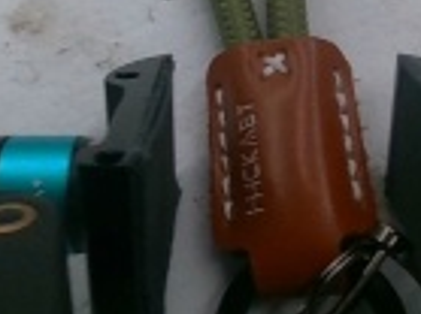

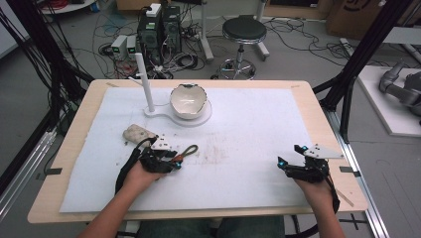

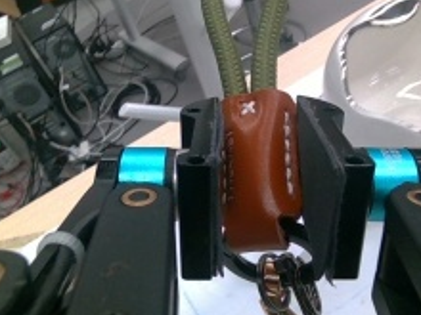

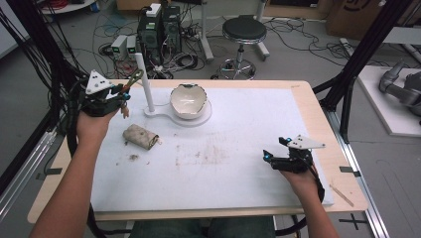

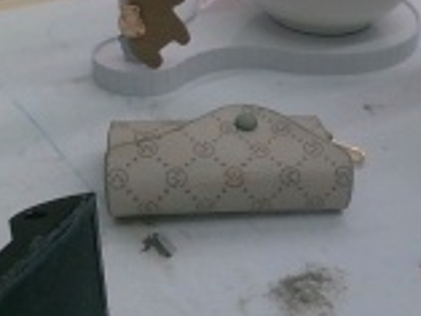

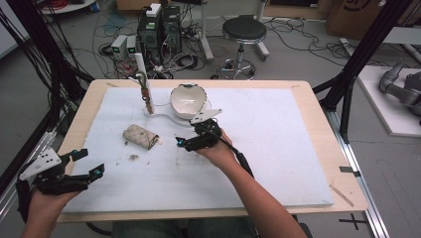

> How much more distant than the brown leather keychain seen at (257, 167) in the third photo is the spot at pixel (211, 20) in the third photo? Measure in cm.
2.7
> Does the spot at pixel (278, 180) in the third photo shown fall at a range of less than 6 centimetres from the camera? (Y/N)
N
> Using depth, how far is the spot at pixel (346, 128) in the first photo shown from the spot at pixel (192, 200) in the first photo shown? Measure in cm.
2.8
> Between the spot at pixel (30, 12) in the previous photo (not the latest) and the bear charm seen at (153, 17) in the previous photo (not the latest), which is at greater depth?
spot at pixel (30, 12) in the previous photo (not the latest)
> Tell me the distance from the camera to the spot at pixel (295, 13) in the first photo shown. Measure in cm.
11.7
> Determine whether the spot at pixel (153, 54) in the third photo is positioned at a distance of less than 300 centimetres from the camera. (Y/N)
Y
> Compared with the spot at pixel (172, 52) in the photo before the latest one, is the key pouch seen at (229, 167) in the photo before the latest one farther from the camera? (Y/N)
N
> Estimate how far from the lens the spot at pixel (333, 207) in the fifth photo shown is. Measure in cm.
26.3
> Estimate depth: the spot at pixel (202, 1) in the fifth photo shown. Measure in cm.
44.9
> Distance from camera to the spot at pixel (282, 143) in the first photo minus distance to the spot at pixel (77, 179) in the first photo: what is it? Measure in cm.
2.0
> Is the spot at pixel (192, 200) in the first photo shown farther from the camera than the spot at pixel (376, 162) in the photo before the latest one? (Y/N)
N
